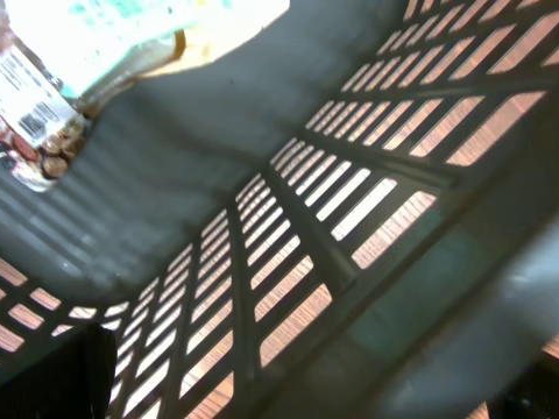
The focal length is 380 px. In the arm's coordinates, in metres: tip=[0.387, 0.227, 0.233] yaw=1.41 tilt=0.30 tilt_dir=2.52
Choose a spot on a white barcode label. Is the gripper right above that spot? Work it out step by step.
White barcode label: pixel (9, 83)
Going straight down, the gripper lands at: (288, 343)
Offset right in the image ≈ -0.147 m
Offset up in the image ≈ 0.083 m
Image right, in the arm's axes = (cos(yaw), sin(yaw)) = (cos(1.41), sin(1.41)) = (0.160, 0.987)
Image up, in the arm's axes = (-sin(yaw), cos(yaw)) = (-0.987, 0.160)
Move = offset right · image right + offset up · image up = -0.147 · (0.160, 0.987) + 0.083 · (-0.987, 0.160) = (-0.105, -0.132) m
Target = tip + move = (0.387, 0.227) + (-0.105, -0.132) = (0.282, 0.095) m
Length of the move = √((-0.105)² + (-0.132)²) = 0.169 m
Lined up (within 0.02 m)? 0.169 ≥ 0.02, so no
